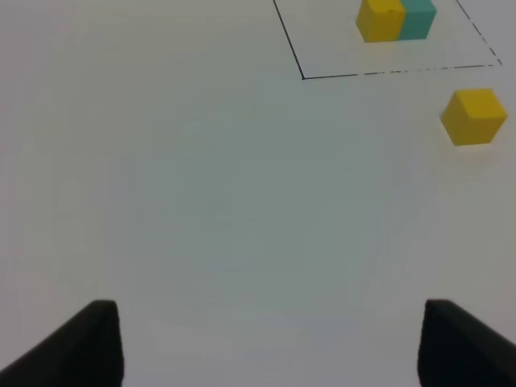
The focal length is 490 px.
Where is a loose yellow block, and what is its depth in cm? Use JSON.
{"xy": [473, 117], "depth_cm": 44.9}
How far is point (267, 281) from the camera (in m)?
0.372
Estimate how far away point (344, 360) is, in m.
0.340
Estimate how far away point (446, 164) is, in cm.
45.5
